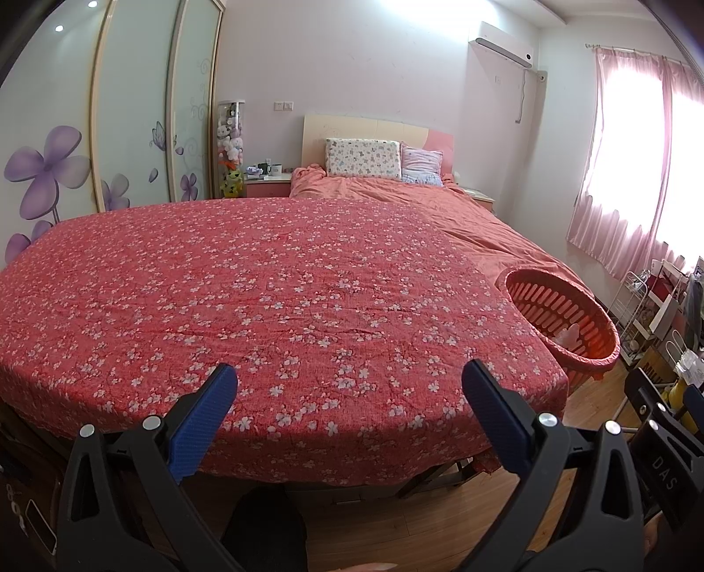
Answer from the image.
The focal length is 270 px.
Range to the spot at pixel 237,251? Report lengths in m. -> 0.38 m
What's the spatial distance between the spot at pixel 292,174 and the spot at pixel 310,312? Report lengths in m. -> 2.10 m
How far would I have to move to get from the spot at pixel 485,170 to the spot at pixel 506,100 in a straight line? Report lengths in m. -> 0.95 m
I'd like the distance from the camera to the spot at pixel 478,153. Report lengths in m. -> 2.52 m
How far away does the spot at pixel 506,100 sit from the point where this was shot? Report lengths in m. -> 2.16 m
depth check: the spot at pixel 310,312 beyond the spot at pixel 458,396? -> yes
